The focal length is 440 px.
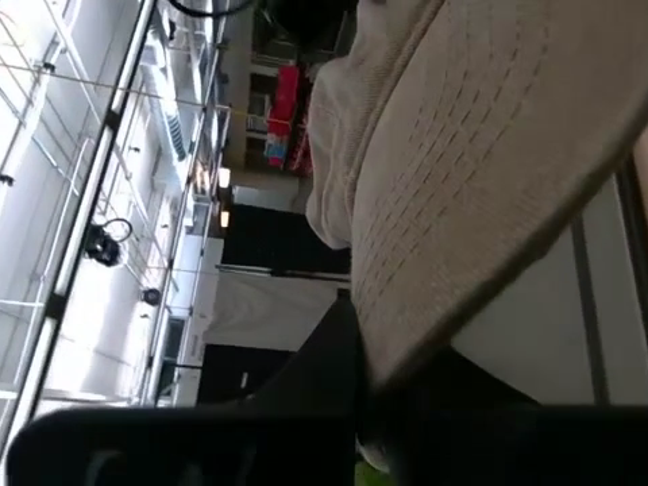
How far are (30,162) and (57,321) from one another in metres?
1.516

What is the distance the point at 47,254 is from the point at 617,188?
4075 millimetres

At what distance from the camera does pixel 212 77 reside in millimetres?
4873

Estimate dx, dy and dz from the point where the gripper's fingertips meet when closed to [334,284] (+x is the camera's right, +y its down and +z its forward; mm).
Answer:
(113, 477, 5176)

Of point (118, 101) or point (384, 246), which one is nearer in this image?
point (384, 246)

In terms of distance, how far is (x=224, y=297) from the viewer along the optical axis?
16.166 ft

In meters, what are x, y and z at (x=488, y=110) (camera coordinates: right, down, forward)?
(0.031, -0.025, 0.081)

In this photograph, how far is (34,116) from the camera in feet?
10.631

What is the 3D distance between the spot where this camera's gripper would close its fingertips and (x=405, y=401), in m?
0.039

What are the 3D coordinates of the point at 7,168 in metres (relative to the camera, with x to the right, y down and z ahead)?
(-2.210, -0.523, 3.031)

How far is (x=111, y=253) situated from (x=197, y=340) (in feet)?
4.155

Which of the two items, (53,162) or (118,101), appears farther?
(53,162)

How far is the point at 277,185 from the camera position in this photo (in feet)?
16.427

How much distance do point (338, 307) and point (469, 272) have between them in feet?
0.115

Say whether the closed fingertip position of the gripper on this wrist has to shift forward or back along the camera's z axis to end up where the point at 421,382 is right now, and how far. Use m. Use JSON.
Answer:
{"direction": "back", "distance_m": 0.042}

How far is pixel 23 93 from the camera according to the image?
313.1 centimetres

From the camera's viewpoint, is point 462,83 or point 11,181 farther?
point 11,181

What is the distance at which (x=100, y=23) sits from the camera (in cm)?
394.4

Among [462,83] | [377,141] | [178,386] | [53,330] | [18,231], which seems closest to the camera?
[462,83]

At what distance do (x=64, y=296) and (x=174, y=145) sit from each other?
9.136ft

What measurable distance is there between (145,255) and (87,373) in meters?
1.329

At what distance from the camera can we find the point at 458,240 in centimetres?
7.8

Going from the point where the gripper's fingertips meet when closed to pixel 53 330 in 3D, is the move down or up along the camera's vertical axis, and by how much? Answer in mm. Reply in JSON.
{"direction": "down", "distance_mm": 478}

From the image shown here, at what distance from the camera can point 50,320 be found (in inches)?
96.52

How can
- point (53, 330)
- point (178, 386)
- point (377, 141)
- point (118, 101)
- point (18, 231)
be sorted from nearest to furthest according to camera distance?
point (377, 141) → point (53, 330) → point (118, 101) → point (18, 231) → point (178, 386)

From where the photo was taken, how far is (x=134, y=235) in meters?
4.748

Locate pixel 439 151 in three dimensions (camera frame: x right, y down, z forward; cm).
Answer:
(2.3, -1.8, 8.9)
